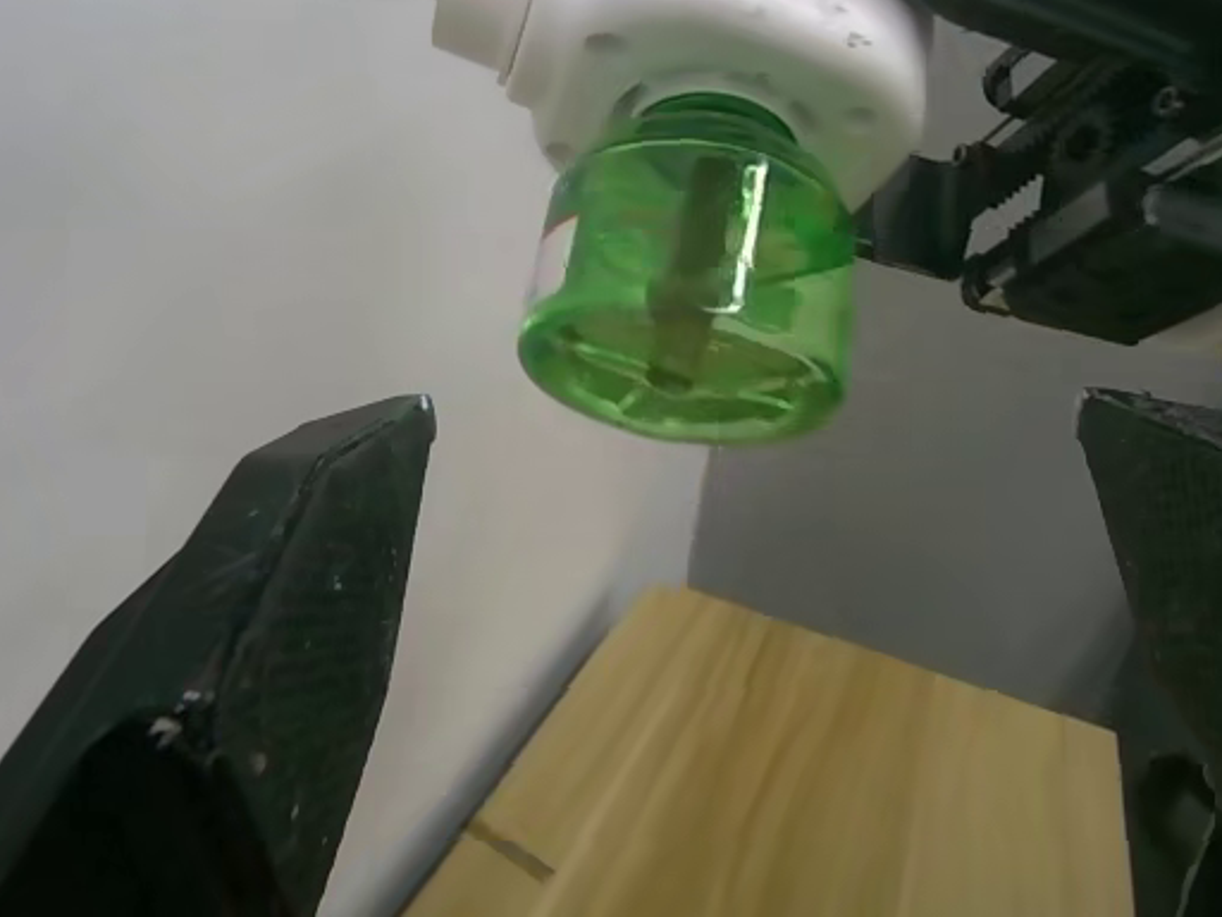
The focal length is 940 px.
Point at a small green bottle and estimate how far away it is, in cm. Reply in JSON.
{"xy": [688, 318], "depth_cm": 11.0}
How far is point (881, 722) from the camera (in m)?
0.53
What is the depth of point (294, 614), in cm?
6.7
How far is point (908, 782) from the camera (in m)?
0.49
